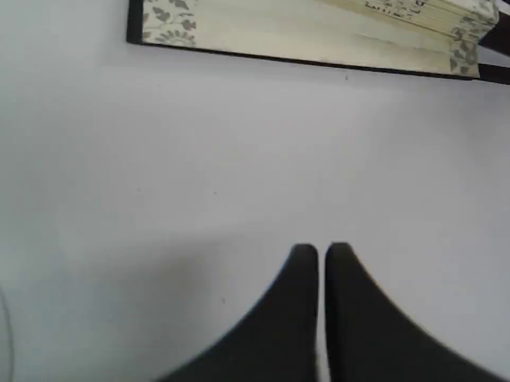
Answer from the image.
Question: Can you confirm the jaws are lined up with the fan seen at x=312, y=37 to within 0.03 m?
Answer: no

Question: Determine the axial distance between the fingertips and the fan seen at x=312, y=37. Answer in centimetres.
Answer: about 15.6 cm

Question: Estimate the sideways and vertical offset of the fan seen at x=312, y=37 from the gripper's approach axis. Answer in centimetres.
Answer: left: 0.3 cm, then up: 4.5 cm

